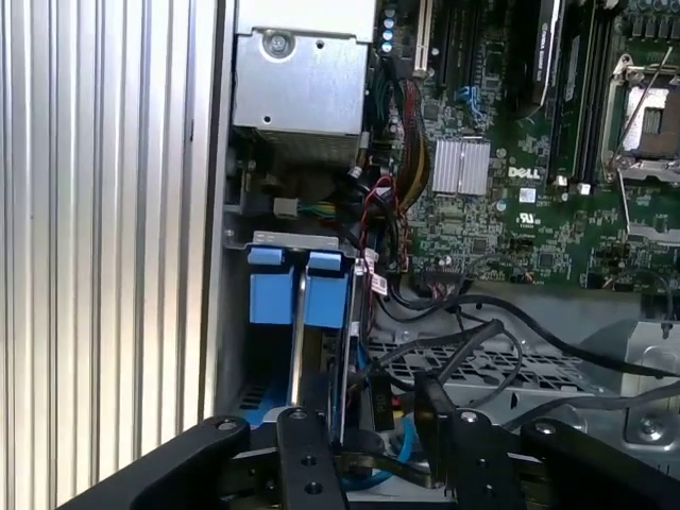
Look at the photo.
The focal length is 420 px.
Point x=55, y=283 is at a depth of 37.6 cm.
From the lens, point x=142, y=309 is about 37.6 cm away.
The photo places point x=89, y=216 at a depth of 36.8 cm.
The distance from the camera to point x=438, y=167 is 34.2 cm.
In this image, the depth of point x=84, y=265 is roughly 37.2 cm.
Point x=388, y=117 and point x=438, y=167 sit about 5.7 cm from each other.
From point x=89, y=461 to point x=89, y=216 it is 22.5 cm.
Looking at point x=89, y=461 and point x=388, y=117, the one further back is point x=89, y=461.
